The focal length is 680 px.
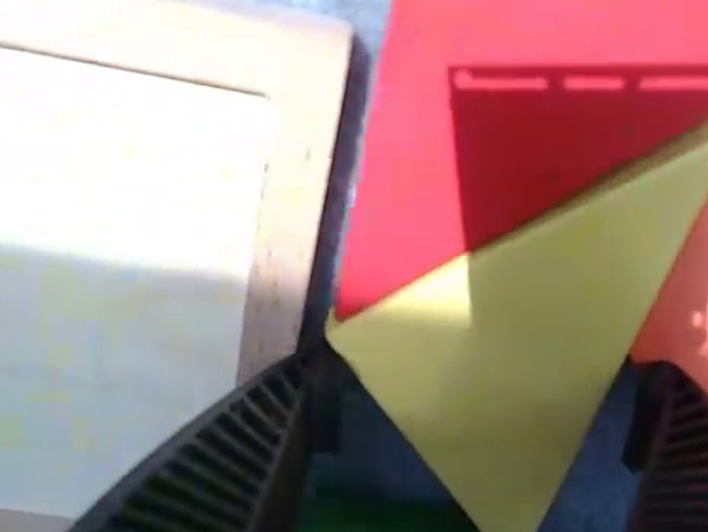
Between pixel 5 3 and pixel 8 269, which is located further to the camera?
pixel 8 269

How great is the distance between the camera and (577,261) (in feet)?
0.326

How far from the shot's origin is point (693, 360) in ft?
0.383

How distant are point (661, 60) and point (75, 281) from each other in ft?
0.317

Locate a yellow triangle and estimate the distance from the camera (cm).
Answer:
(533, 354), 10.7 cm

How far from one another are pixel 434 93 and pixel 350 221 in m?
0.023

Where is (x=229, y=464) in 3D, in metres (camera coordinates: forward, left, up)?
(0.093, 0.016, -0.026)

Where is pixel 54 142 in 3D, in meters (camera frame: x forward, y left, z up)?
(0.102, 0.044, 0.018)

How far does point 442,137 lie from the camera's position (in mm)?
98

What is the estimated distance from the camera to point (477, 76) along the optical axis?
0.304ft

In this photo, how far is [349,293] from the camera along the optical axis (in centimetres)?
11.2

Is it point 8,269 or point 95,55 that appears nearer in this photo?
point 95,55

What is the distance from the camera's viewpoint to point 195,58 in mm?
90

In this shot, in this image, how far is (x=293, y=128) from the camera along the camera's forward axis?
9.3 cm

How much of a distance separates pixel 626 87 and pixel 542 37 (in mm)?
14

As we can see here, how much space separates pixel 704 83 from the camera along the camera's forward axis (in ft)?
0.300

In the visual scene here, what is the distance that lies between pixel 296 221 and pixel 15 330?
5.7 centimetres

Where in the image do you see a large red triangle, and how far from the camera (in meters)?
(564, 19), 0.088 meters

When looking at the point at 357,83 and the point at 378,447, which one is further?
the point at 378,447
